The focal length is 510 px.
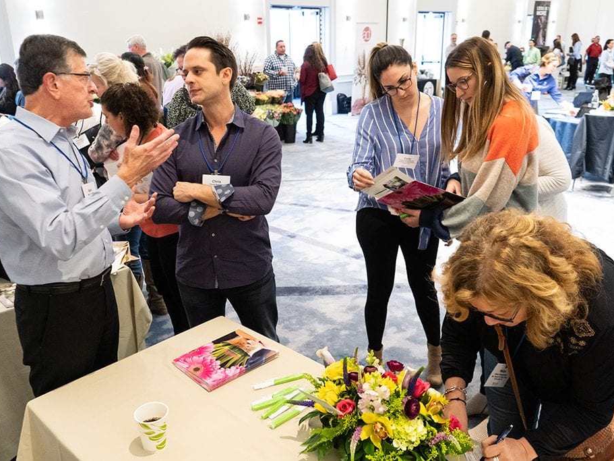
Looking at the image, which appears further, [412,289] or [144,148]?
[412,289]

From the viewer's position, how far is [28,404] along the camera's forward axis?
1.43 m

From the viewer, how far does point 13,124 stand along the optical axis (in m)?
1.50

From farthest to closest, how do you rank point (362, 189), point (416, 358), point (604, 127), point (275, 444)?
point (604, 127), point (416, 358), point (362, 189), point (275, 444)

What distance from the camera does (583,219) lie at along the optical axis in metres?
4.85

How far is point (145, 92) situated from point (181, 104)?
2.84ft

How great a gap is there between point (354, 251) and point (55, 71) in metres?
3.07

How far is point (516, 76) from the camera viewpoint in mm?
8215

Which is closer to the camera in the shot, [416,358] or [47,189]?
[47,189]

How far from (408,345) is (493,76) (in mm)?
1644

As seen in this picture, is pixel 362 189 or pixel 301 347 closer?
pixel 362 189

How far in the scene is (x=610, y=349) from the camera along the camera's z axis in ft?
3.78

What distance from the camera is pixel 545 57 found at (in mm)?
6467

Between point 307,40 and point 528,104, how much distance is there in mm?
11457

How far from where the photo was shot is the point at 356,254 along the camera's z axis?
13.8 ft

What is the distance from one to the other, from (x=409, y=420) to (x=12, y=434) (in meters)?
1.79

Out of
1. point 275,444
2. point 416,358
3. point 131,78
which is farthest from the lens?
point 131,78

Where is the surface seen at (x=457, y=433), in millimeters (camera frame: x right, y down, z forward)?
(321, 434, 1103)

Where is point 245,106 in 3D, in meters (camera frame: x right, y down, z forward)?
(-0.43, -0.86, 3.58)

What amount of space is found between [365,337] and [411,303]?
0.56 meters

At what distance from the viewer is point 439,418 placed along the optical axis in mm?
1130

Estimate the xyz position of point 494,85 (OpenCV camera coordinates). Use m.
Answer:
(0.64, -0.49, 1.75)

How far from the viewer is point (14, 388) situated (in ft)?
6.80
